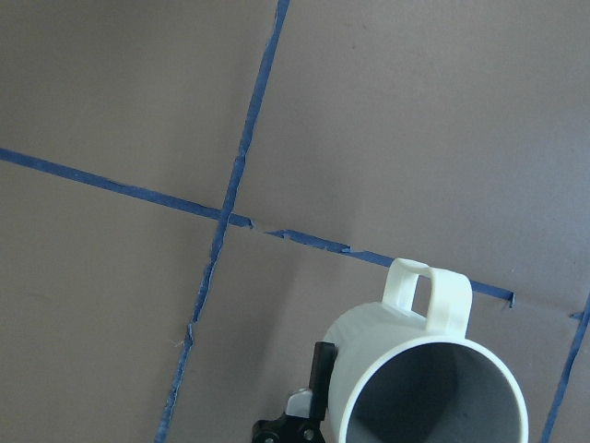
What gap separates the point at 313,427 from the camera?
0.785ft

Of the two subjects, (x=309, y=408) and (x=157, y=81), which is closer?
(x=309, y=408)

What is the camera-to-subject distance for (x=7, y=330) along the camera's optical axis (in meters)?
0.382

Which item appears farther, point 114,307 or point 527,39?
point 527,39

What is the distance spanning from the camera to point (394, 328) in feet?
0.731

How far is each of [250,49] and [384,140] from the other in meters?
0.151

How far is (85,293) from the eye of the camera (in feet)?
1.273

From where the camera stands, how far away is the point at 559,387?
18.05 inches

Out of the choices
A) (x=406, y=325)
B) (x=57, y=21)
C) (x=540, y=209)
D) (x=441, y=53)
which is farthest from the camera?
(x=540, y=209)

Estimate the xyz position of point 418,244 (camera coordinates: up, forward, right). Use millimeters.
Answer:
(-20, 425, 122)

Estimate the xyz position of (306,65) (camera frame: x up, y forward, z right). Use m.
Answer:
(0.146, 0.397, 0.010)

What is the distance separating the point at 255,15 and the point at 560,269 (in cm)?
39.7

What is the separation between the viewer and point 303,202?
0.407 meters

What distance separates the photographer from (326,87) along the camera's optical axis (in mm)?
401

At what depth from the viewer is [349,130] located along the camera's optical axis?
407 mm

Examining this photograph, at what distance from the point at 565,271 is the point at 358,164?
0.821 ft

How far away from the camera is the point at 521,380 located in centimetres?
45.2

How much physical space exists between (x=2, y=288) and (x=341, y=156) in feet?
1.077

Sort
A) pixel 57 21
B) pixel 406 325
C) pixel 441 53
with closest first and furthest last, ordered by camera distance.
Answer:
pixel 406 325
pixel 57 21
pixel 441 53

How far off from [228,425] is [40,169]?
29.3cm

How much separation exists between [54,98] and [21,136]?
44 millimetres

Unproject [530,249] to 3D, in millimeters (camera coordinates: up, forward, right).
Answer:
(-26, 441, 242)

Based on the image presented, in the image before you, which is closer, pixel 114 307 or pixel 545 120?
pixel 114 307
